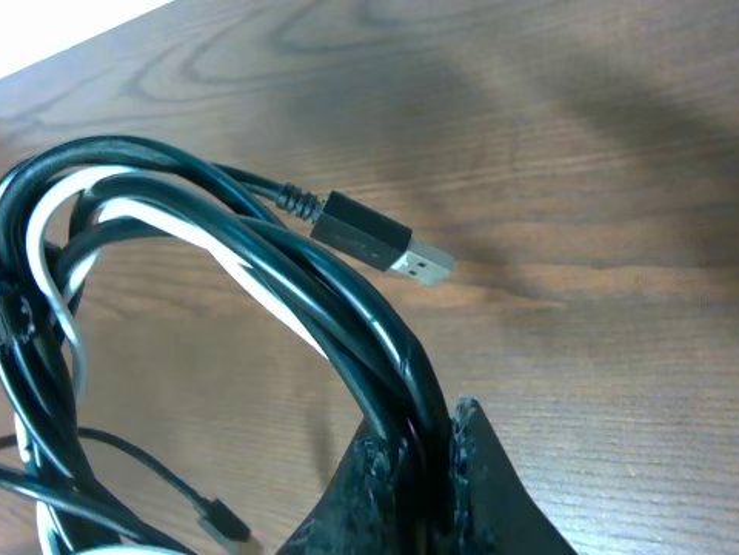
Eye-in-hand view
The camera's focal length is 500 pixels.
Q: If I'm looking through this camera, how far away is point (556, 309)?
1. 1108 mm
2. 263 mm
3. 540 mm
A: 2
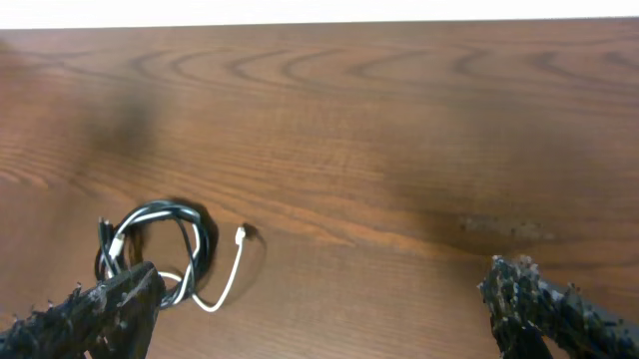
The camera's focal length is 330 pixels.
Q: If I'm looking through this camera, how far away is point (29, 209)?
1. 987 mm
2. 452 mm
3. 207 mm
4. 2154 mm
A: 2
